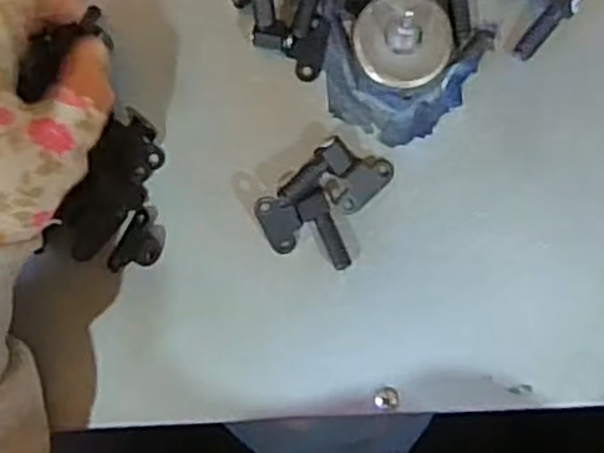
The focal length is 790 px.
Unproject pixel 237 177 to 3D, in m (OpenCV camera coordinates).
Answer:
(-0.028, -0.021, 0.343)

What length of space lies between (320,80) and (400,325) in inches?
4.35

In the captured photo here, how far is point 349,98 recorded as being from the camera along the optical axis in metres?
0.340

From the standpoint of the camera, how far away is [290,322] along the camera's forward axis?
1.109ft

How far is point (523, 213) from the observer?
337 millimetres

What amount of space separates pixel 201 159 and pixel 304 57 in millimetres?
63

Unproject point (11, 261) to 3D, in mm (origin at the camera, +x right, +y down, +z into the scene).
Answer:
(-104, 13, 284)

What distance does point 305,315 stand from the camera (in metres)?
0.337

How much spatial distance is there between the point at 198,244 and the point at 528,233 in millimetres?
141

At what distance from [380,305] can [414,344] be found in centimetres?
2.2

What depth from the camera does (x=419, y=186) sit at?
0.337 meters

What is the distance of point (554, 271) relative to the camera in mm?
336

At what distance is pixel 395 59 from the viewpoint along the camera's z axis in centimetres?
32.2

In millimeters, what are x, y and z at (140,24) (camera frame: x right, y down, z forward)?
(-71, -88, 347)

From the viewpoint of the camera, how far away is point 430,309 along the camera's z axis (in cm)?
33.8

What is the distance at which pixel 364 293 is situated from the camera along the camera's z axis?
337 mm

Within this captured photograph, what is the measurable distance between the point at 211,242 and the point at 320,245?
0.047 meters

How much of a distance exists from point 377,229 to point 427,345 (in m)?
0.054
